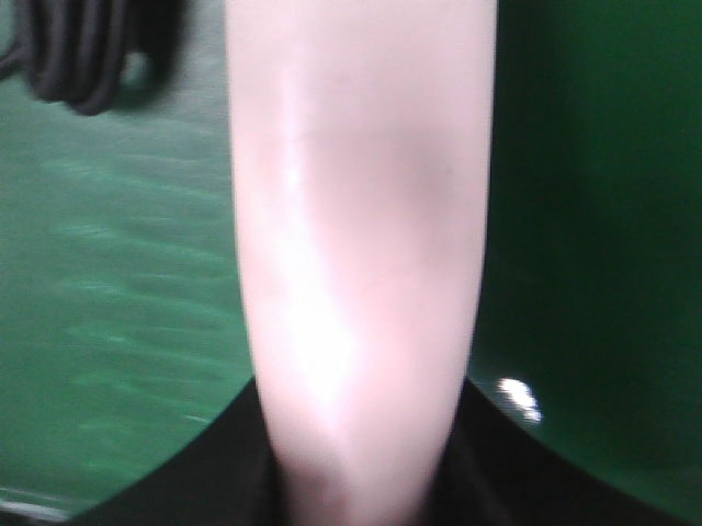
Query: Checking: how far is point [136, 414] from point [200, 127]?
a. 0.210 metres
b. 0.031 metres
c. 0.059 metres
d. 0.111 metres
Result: d.
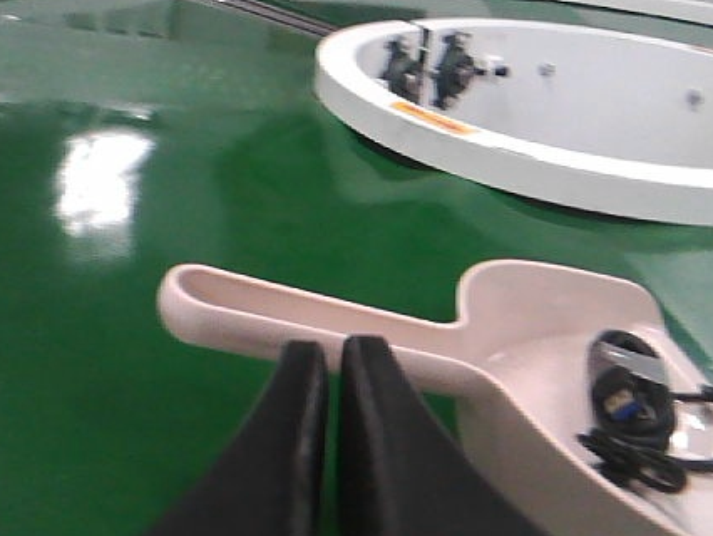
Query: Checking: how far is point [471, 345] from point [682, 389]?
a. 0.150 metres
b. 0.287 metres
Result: a.
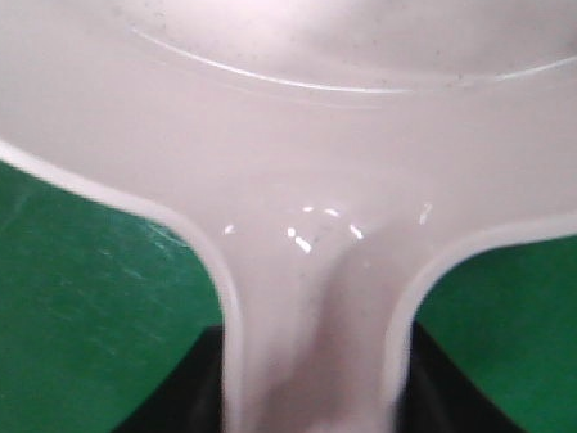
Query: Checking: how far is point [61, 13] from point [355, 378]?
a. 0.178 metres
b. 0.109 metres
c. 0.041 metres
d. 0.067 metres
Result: b.
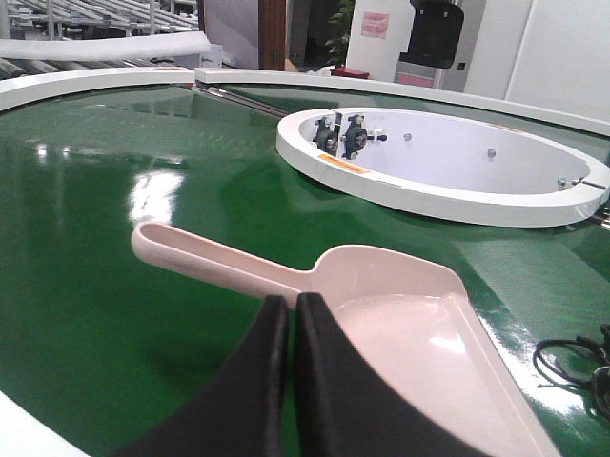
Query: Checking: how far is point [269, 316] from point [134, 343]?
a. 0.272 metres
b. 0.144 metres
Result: a.
